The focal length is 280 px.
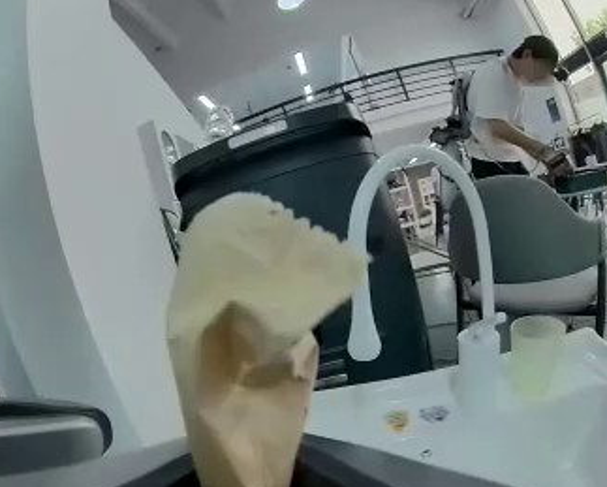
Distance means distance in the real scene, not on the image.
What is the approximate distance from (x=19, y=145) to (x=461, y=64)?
6537 millimetres

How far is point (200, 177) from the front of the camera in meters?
0.643

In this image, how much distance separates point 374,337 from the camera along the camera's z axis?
0.241 metres

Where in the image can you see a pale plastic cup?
(532, 354)

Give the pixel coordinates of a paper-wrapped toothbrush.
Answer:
(243, 369)

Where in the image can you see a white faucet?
(365,258)

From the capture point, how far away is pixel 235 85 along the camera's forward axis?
5317 mm

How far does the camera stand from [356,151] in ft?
2.197

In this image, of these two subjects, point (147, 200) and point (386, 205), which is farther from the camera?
point (386, 205)

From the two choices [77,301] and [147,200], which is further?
[147,200]

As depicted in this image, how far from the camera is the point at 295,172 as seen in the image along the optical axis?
0.649m

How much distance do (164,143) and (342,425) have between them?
6.901 feet

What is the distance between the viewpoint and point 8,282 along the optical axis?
281mm

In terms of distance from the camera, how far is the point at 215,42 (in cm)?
459.1

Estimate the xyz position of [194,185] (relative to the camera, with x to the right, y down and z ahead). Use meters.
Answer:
(-0.262, -0.148, 0.661)

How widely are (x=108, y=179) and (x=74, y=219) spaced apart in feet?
0.353

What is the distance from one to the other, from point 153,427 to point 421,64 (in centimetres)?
632.5

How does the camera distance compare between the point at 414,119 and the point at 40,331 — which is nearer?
the point at 40,331

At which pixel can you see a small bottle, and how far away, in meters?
[476,354], 0.334 meters

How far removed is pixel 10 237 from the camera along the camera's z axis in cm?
27.2

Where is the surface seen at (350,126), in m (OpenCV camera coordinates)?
(0.110, -0.266, 0.647)
